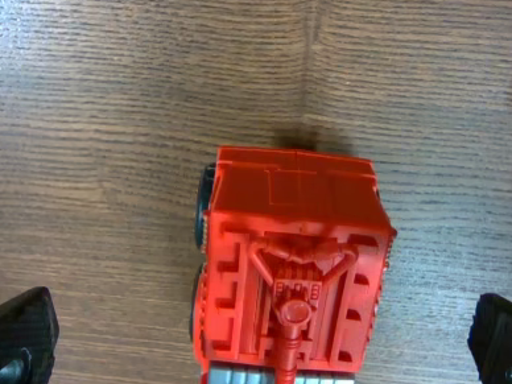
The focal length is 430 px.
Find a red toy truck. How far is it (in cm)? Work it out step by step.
Pixel: (293, 227)
Edge pixels: (203, 268), (382, 278)
Span in the image = sqrt((382 - 203)^2 + (278 - 268)^2) = 179 px
Real span: about 4.4 cm
Distance from the camera = focal length * real span / span in the image = 430 * 4.4 / 179 = 10.6 cm
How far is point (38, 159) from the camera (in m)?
0.168
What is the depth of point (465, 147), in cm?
16.6
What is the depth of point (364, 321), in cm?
11.1
